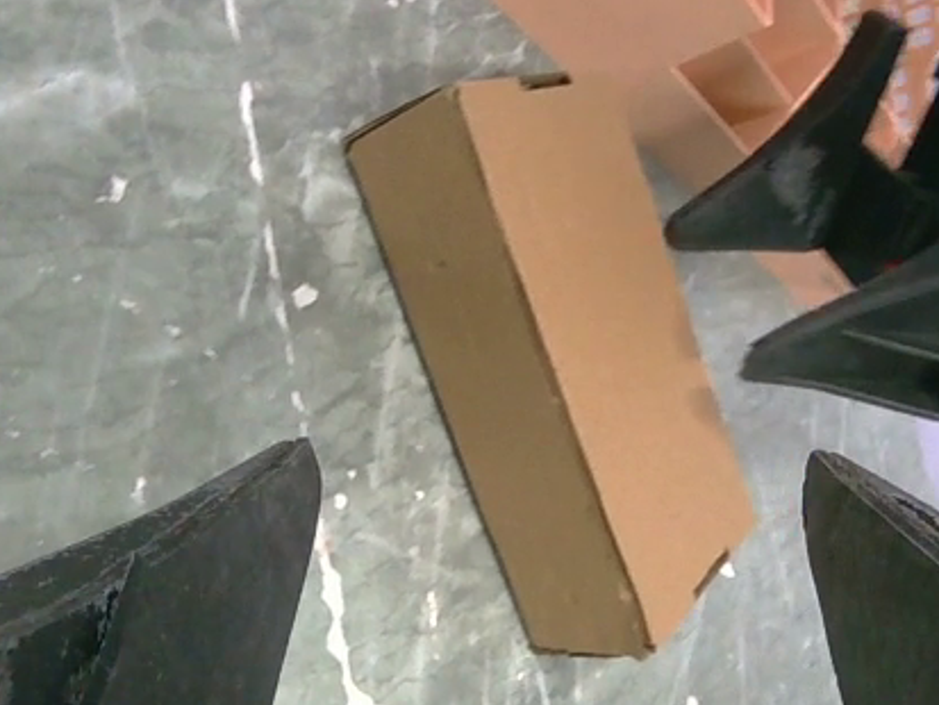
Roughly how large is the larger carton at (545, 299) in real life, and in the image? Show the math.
Physical span ≈ 17.7 cm
Edge pixels: (467, 83), (667, 637)
Span in the image = √((667 - 467)² + (637 - 83)²) = 589 px
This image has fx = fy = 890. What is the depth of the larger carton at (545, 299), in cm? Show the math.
Distance from the camera = focal length · physical span / span in the image = 890 · 17.7 / 589 = 26.7 cm
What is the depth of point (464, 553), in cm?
28.9
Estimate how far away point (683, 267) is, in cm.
44.8
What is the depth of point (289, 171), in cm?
26.2
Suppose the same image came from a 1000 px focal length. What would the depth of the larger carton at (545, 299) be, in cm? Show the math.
Distance from the camera = focal length · physical span / span in the image = 1000 · 17.7 / 589 = 30.1 cm
